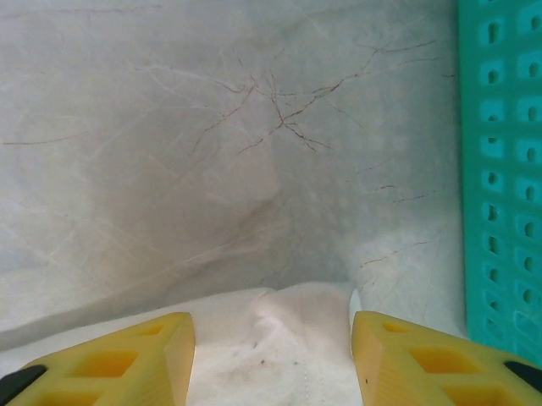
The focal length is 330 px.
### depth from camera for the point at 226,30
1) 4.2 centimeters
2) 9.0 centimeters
2)

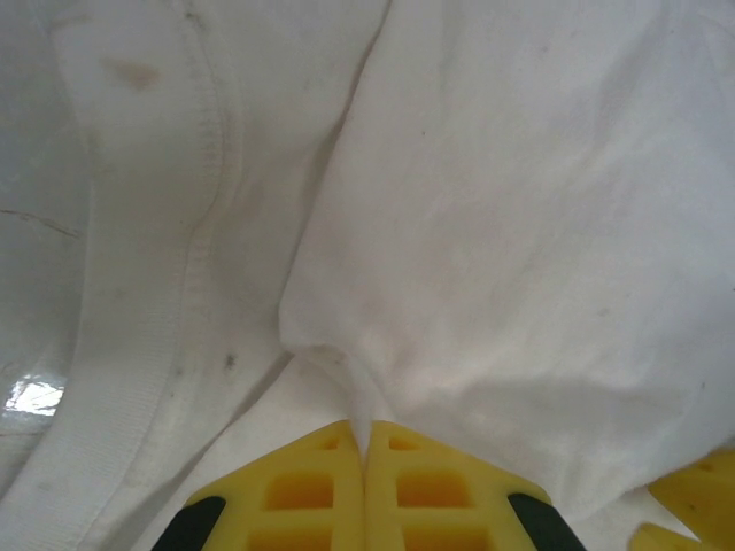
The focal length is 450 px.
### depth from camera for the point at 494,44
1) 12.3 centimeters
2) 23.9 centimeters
1)

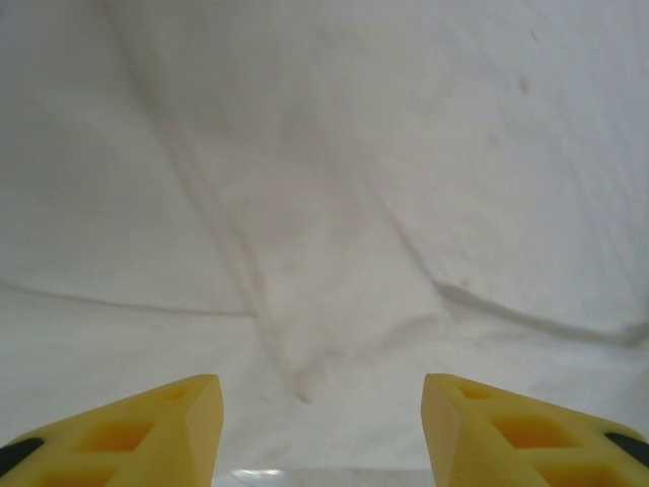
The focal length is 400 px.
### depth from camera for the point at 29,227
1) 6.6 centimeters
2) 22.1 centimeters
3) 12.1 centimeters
3)

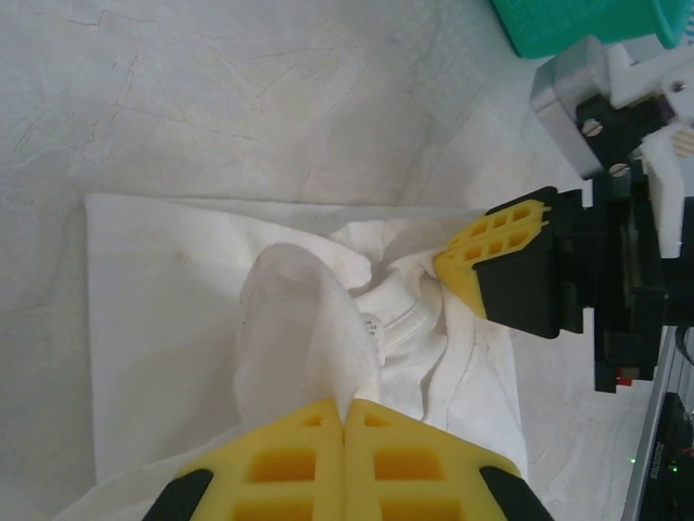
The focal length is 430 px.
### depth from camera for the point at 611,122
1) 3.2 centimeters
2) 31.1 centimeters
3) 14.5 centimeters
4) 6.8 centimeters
3)

